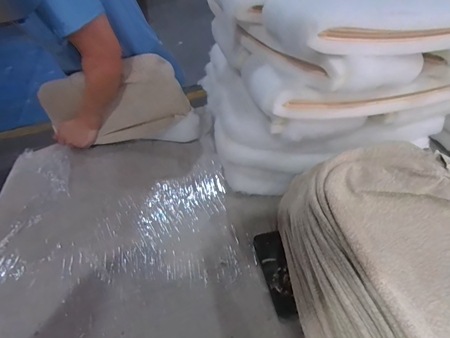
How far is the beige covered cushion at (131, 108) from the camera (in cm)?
80.9
